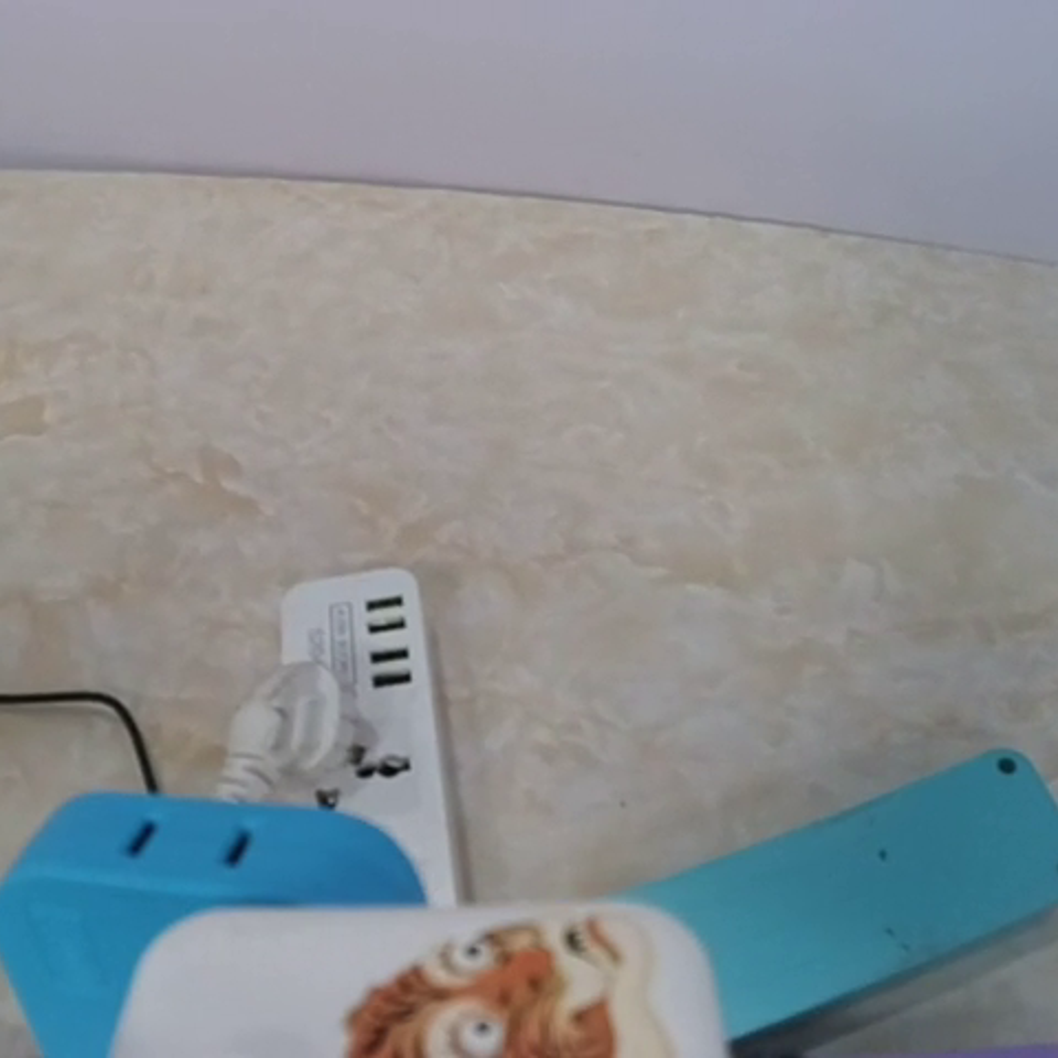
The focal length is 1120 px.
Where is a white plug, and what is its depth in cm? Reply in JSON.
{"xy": [292, 732], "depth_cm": 31.5}
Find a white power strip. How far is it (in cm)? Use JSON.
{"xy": [360, 627], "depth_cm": 37.8}
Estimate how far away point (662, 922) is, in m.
0.103
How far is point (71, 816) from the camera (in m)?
0.137
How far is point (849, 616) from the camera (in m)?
0.385
